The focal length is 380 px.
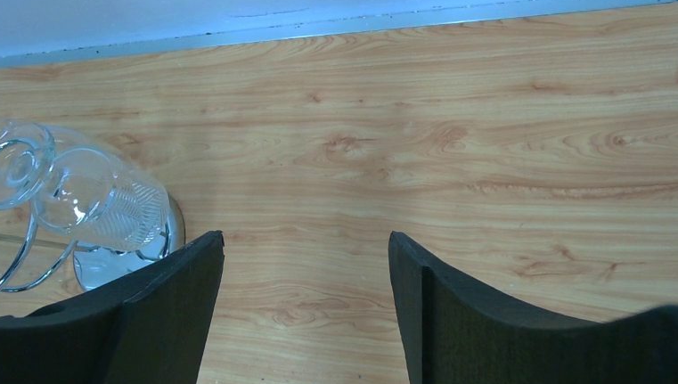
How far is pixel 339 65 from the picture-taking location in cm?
46.8

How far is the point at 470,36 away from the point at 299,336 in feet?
1.252

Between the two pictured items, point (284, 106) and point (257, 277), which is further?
point (284, 106)

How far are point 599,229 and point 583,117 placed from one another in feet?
0.376

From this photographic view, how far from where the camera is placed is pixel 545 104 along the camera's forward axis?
1.335 ft

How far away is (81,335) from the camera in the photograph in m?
0.060

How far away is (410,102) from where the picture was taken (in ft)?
1.433

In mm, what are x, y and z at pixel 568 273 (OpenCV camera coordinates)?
(211, 75, 361)

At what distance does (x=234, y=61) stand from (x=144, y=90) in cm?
13.7

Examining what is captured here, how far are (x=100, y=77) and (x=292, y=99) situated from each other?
30.9 centimetres

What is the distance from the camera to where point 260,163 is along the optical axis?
45.3 centimetres

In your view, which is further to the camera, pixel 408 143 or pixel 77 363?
pixel 408 143

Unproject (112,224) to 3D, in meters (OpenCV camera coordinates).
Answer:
(-0.165, 0.023, 0.269)

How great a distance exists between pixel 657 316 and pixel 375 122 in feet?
1.354

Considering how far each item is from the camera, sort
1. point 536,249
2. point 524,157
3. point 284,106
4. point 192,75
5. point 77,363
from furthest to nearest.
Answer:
point 192,75 → point 284,106 → point 524,157 → point 536,249 → point 77,363

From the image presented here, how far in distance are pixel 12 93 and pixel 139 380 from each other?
2.324ft

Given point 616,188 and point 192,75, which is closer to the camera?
point 616,188

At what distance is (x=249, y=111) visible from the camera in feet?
1.558

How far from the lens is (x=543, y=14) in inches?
17.14

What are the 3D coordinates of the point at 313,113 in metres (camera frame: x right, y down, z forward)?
(-0.031, -0.094, 0.457)

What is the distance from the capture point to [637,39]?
0.407 meters

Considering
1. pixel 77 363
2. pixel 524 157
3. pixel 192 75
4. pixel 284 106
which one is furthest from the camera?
pixel 192 75

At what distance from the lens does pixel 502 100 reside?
1.369 feet
